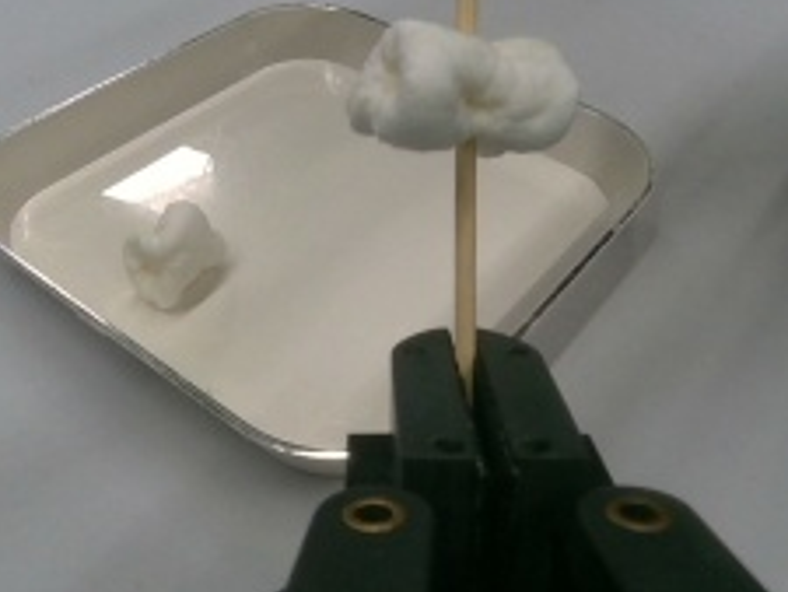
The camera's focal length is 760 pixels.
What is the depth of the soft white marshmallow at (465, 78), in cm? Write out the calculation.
True size ≈ 1.4 cm
Edges: (455, 145), (472, 38)
Size in pixels = √((472 − 455)² + (145 − 38)²) = 108 px
Distance from the camera = focal length × true size ÷ size in pixels = 760 × 1.4 ÷ 108 = 9.9 cm
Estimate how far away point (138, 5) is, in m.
0.304
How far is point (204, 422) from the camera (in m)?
0.172
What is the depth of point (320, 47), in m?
0.271
